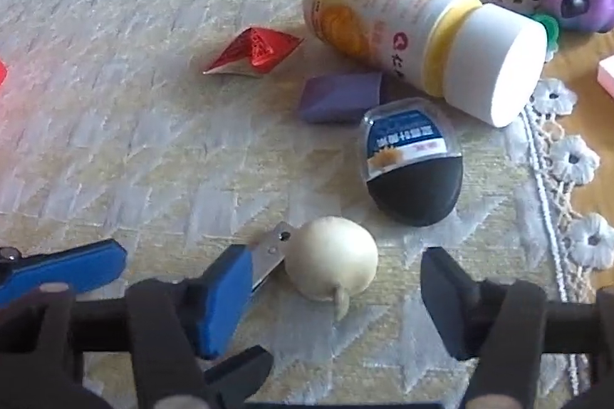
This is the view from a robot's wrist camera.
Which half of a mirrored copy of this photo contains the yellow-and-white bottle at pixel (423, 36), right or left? Left.
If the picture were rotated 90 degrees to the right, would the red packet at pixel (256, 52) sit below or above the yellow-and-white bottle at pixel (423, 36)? Above.
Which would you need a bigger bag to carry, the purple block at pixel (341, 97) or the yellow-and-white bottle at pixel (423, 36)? The yellow-and-white bottle.
